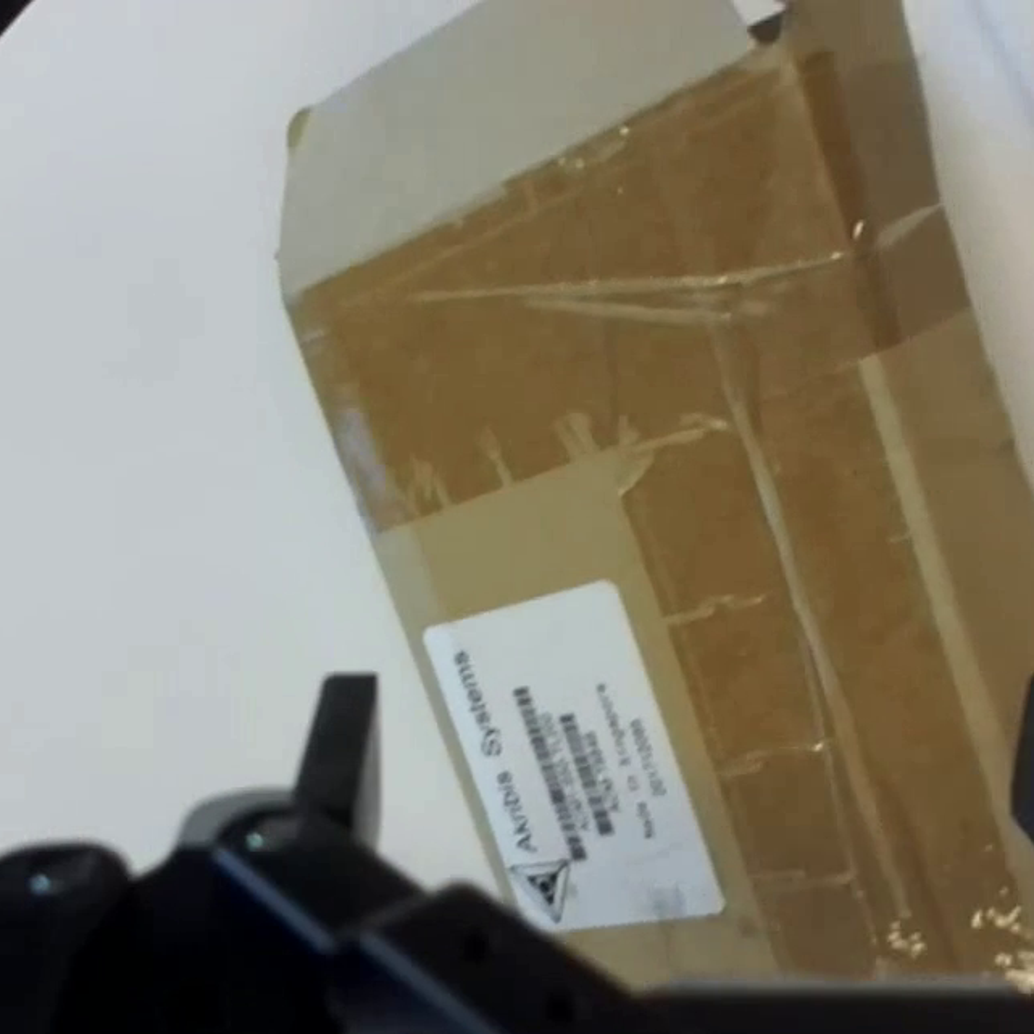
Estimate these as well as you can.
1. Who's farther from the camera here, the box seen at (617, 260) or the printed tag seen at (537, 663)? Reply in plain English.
Of the pair the box seen at (617, 260) and the printed tag seen at (537, 663), the one farther out is the printed tag.
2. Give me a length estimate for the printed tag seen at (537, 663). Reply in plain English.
At its longest, the printed tag seen at (537, 663) measures roughly 74 mm.
